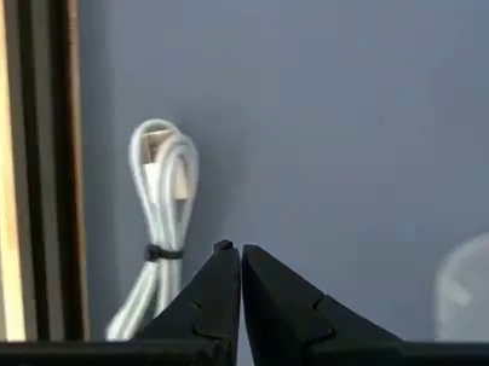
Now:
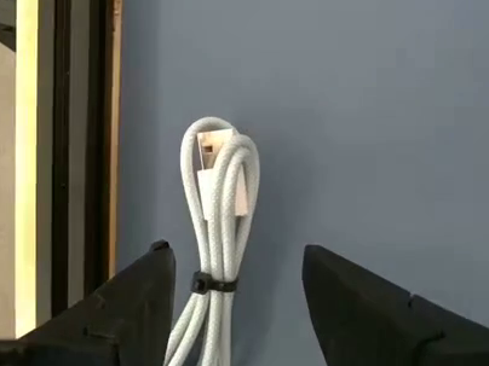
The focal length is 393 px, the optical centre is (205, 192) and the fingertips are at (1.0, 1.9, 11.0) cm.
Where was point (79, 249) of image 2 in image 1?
[56, 230]
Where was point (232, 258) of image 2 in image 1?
[177, 234]
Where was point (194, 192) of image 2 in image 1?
[143, 182]
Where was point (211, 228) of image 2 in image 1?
[158, 211]
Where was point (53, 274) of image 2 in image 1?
[37, 251]
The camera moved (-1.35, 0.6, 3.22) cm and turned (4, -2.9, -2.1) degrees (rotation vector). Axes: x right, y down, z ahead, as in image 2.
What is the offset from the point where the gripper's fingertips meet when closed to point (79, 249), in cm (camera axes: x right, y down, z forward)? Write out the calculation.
Match in image 1: (56, 230)
Lens distortion: small
Without the rotation = (56, 230) rotated by (-4, 2.9, 2.1) degrees = (75, 252)
Shift in x = 75 - 79 = -4 px, too small to triangulate
Depth ≈ 13.6 cm
Right of the camera = (x - centre x) × depth / focal length = (79 - 205) × 13.6 / 393 = -4.4 cm
Down from the camera = (y - centre y) × depth / focal length = (249 - 192) × 13.6 / 393 = 2.0 cm
Offset = (right, down, depth) - fingertips = (-4.4, 2.0, 13.6) - (1.0, 1.9, 11.0) = (-5.4, 0.1, 2.6) cm
Between the fingers? no
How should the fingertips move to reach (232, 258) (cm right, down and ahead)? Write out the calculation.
Match in image 1: (177, 234)
Lens distortion: small
Without the rotation = (177, 234) rotated by (-4, 2.9, 2.1) degrees = (195, 261)
Shift in x = 195 - 232 = -37 px
Pixels from centre = 195 - 205 = -10 px
Depth = (focal length × move right - pixels from centre × move ahead) / shift = (393 × (-1.35) - (-10) × 3.22) / (-37) = (-530.55 - (-32.2)) / (-37) = -498.35 / (-37) = 13.5 cm
Right of the camera = (x - centre x) × depth / focal length = (232 - 205) × 13.5 / 393 = 0.9 cm
Down from the camera = (y - centre y) × depth / focal length = (258 - 192) × 13.5 / 393 = 2.3 cm
Offset = (right, down, depth) - fingertips = (0.9, 2.3, 13.5) - (1.0, 1.9, 11.0) = (-0.1, 0.4, 2.5) cm
Between the fingers? no
